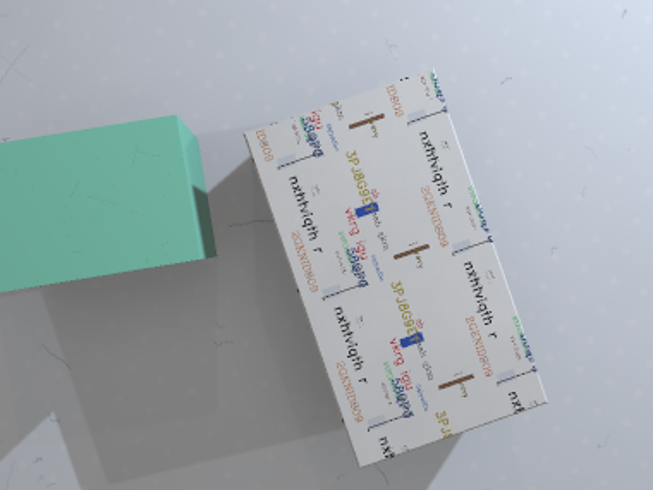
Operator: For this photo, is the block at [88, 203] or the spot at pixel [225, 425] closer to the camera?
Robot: the block at [88, 203]
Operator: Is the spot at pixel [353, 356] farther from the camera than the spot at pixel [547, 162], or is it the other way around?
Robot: the spot at pixel [547, 162]
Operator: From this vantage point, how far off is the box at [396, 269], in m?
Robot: approximately 0.276 m
